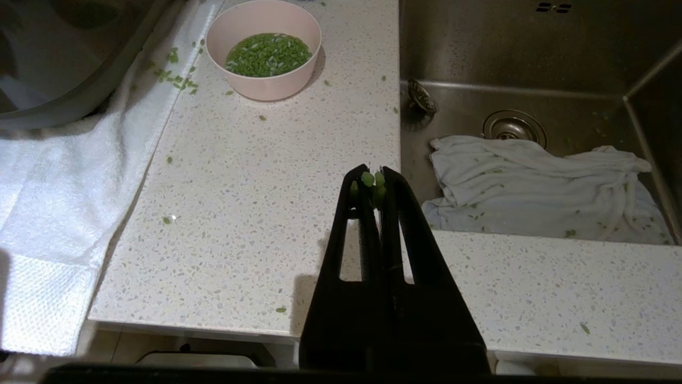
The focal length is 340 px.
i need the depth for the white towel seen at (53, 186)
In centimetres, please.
32.7 centimetres.
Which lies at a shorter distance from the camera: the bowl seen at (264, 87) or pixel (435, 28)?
The bowl seen at (264, 87).
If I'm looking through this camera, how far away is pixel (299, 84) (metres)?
0.374 metres.
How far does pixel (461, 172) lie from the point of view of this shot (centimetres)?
58.9 centimetres.
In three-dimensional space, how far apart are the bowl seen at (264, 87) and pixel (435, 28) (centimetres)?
36.9 centimetres.
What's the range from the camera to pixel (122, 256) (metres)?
0.313 metres.
